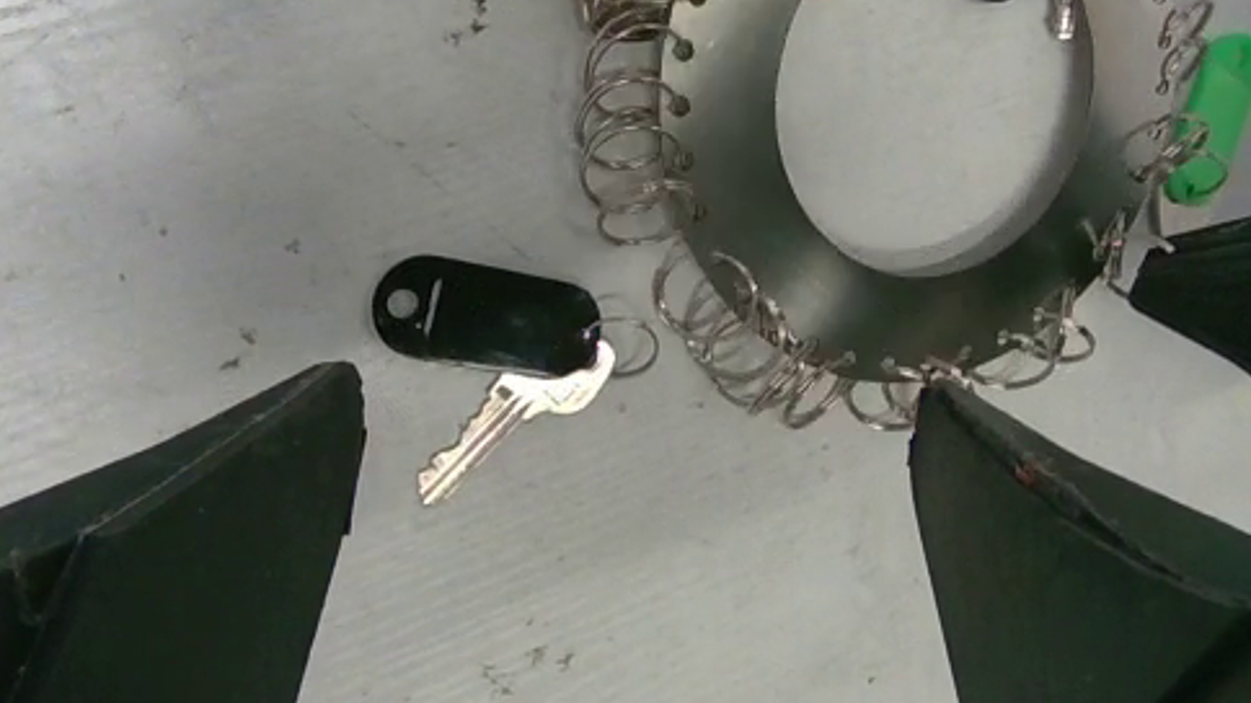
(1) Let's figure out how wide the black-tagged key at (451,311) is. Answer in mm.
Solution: 21 mm
